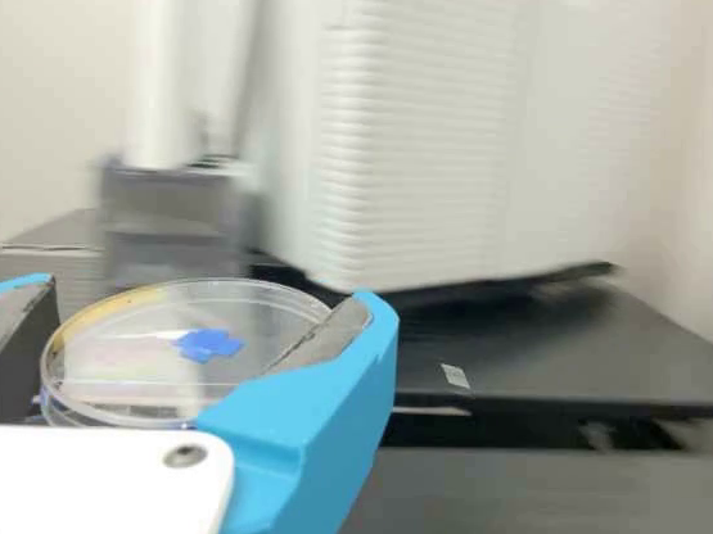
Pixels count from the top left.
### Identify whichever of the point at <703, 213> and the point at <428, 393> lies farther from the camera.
the point at <703, 213>

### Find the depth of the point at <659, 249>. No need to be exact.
55 centimeters

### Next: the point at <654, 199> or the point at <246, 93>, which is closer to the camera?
the point at <246, 93>

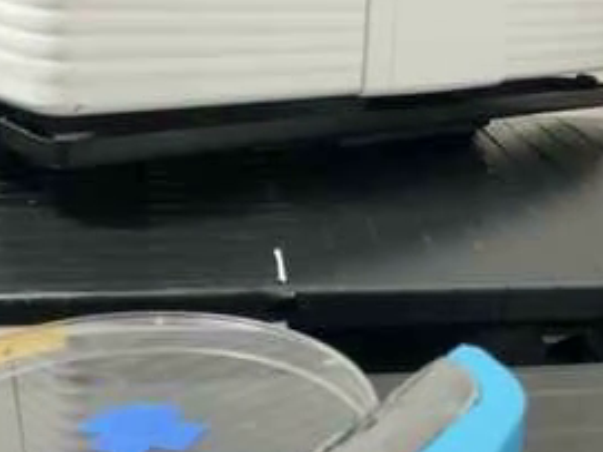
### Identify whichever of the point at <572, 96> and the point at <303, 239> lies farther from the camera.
the point at <572, 96>

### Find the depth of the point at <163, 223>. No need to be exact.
34 centimeters

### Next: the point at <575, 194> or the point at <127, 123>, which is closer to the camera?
the point at <127, 123>

